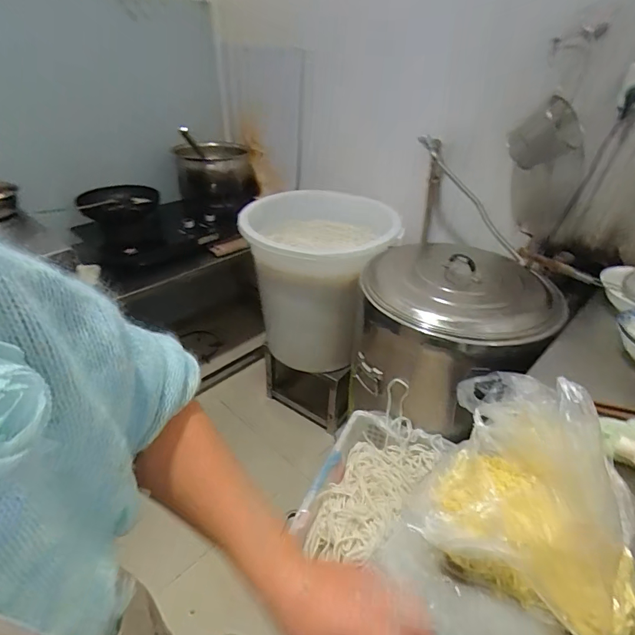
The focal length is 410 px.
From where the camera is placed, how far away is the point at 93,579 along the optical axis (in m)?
0.22

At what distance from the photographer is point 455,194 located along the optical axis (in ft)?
4.13

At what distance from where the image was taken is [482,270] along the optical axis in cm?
105.6

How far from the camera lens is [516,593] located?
0.46 metres

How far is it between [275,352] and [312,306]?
31.2 cm

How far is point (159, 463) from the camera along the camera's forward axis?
32.7 centimetres

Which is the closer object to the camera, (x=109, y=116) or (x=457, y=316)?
(x=457, y=316)

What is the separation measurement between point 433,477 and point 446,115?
0.86m

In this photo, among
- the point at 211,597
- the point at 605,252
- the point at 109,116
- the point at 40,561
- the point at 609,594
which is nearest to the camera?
the point at 40,561

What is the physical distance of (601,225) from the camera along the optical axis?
1043 millimetres

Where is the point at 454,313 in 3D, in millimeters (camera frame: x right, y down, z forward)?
(298, -10, 894)

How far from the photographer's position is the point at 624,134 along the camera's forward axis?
966mm

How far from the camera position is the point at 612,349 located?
2.790ft

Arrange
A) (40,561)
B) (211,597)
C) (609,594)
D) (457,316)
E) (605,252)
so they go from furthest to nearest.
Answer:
(211,597), (605,252), (457,316), (609,594), (40,561)

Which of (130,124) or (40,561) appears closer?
(40,561)

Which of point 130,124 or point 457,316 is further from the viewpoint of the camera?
point 130,124

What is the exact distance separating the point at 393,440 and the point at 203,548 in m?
0.66

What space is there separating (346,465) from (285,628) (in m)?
0.74

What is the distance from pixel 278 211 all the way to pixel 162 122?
1.579 feet

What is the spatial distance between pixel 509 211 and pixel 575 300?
1.034 feet

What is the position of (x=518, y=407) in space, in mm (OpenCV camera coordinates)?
(298, 134, 609)

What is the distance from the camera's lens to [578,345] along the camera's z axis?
90.0cm

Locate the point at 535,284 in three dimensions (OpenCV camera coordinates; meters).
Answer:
(0.545, -0.082, 1.027)
